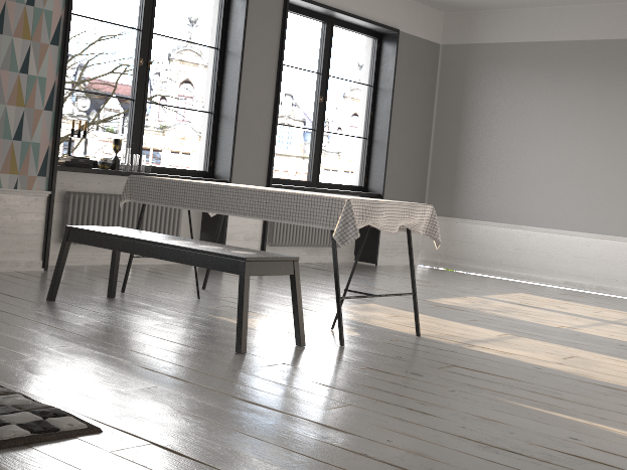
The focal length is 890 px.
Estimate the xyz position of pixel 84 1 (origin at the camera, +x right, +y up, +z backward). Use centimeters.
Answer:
(-1079, 1101, -4201)

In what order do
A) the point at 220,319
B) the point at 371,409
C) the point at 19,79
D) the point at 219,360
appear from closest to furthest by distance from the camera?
the point at 371,409 → the point at 219,360 → the point at 220,319 → the point at 19,79

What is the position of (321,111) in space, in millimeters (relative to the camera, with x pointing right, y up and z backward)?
(85, 1293, -9246)

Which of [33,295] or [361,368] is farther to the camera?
[33,295]

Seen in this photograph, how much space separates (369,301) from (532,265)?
3.47 meters

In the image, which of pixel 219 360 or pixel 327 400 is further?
pixel 219 360

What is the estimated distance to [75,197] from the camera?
7.16m

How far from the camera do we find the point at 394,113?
9858mm

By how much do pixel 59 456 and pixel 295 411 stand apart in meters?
0.97

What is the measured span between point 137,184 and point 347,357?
2.13 metres

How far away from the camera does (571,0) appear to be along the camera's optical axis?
29.8ft

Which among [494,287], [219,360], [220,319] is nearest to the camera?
[219,360]

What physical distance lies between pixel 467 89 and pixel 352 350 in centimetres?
616

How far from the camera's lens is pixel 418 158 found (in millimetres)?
10296

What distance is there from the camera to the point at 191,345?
441 cm

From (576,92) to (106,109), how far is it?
36977mm

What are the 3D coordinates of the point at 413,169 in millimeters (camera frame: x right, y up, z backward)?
(1155, 758, -10243)

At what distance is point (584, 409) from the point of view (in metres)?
3.78

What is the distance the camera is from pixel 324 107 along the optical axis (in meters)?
9.27

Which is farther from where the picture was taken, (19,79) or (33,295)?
(19,79)

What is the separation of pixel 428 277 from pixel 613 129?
2.44 meters

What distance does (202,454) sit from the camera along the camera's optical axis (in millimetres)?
2736

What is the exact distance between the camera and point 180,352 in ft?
13.8
